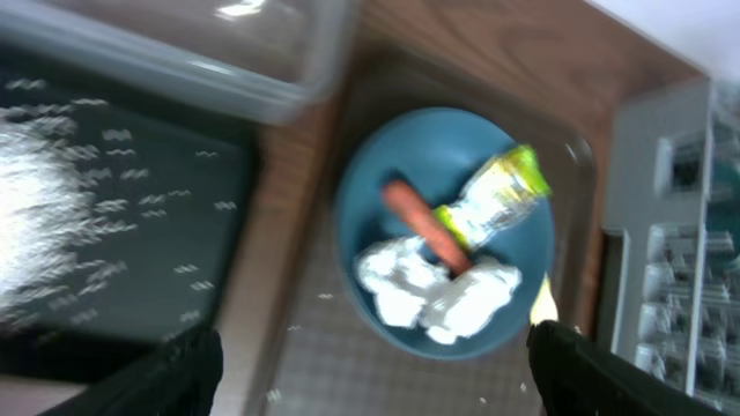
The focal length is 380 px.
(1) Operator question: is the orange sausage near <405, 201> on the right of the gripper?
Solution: yes
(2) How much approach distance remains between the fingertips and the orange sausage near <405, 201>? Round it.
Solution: 21 centimetres ahead.
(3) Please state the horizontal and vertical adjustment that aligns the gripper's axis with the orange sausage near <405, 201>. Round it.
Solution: Go 3 centimetres right and 6 centimetres down.
